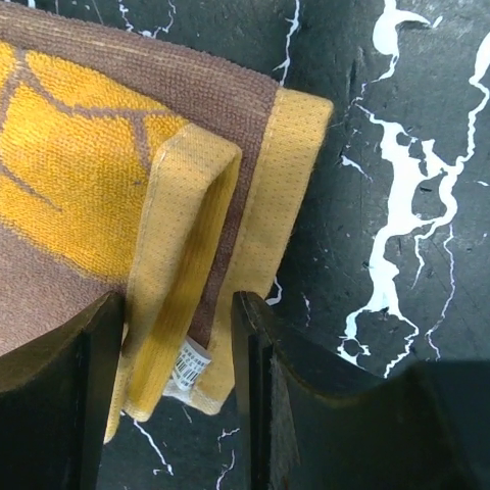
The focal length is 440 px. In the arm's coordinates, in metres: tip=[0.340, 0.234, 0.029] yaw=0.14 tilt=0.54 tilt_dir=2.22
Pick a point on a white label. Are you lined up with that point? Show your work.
White label: at (192, 361)
Spot straight below the gripper: (176, 300)
Gap right in the image ≈ 0.005 m
Gap up in the image ≈ -0.026 m
Image right, in the arm's axes = (cos(yaw), sin(yaw)) = (cos(0.14), sin(0.14)) = (0.990, 0.140)
Image up, in the arm's axes = (-sin(yaw), cos(yaw)) = (-0.140, 0.990)
Move = gap right × image right + gap up × image up = 0.005 × (0.990, 0.140) + (-0.026) × (-0.140, 0.990) = (0.009, -0.025) m
Target = tip + move = (0.340, 0.234) + (0.009, -0.025) = (0.349, 0.209) m
Distance to move = √(0.009² + (-0.025)²) = 0.027 m
Lined up (within 0.02 m)? 0.027 ≥ 0.02, so no
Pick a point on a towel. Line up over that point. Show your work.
Towel: at (30, 160)
Spot straight below the gripper: (176, 300)
Gap right in the image ≈ -0.044 m
Gap up in the image ≈ 0.047 m
Image right, in the arm's axes = (cos(yaw), sin(yaw)) = (cos(0.14), sin(0.14)) = (0.990, 0.140)
Image up, in the arm's axes = (-sin(yaw), cos(yaw)) = (-0.140, 0.990)
Move = gap right × image right + gap up × image up = -0.044 × (0.990, 0.140) + 0.047 × (-0.140, 0.990) = (-0.050, 0.040) m
Target = tip + move = (0.340, 0.234) + (-0.050, 0.040) = (0.290, 0.274) m
Distance to move = √((-0.050)² + 0.040²) = 0.064 m
Already lined up (within 0.02 m)? 0.064 ≥ 0.02, so no
